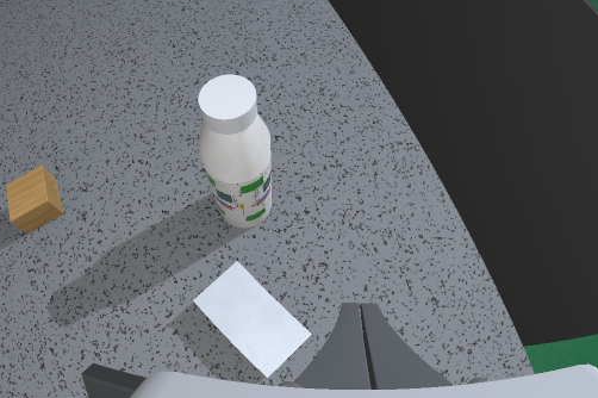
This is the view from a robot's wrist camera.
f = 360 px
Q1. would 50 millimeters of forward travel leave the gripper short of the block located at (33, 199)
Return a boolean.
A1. True

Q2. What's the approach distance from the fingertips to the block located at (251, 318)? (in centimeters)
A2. 10 centimeters.

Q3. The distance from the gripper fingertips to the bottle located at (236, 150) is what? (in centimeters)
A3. 11 centimeters.

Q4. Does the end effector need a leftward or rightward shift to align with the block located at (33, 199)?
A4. Left.

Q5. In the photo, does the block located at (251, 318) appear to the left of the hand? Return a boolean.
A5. True

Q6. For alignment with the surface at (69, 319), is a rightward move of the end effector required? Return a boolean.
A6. False

